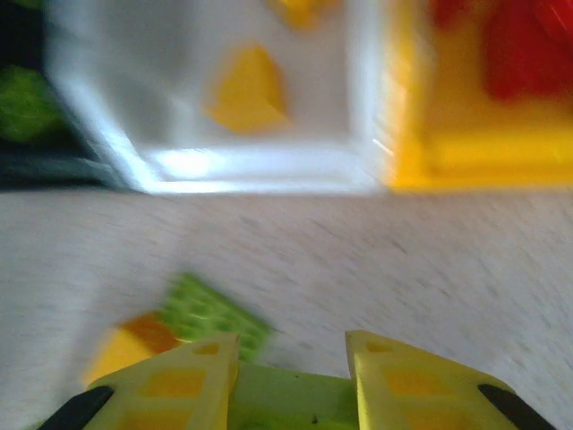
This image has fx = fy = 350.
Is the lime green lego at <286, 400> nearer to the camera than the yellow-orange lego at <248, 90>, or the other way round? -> lime green lego
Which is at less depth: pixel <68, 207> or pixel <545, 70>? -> pixel <545, 70>
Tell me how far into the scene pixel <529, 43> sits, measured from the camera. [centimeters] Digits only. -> 13.6
